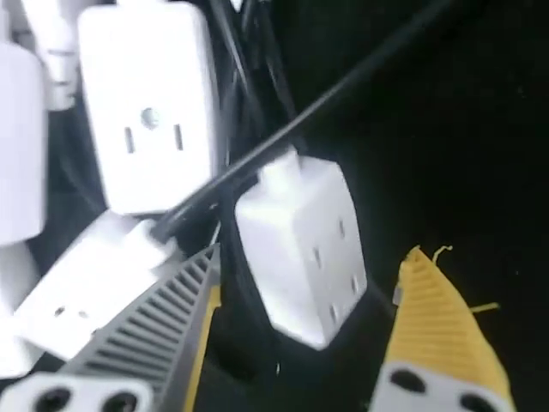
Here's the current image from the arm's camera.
Between the white socket block at (300, 248) and the spot at pixel (401, 178), what's closest to the camera?
=> the white socket block at (300, 248)
Checking: how far is the spot at pixel (310, 312) from my camera right now?
=> 0.111 m
Determine the distance from the white socket block at (300, 248) to the spot at pixel (511, 198).
=> 0.080 m
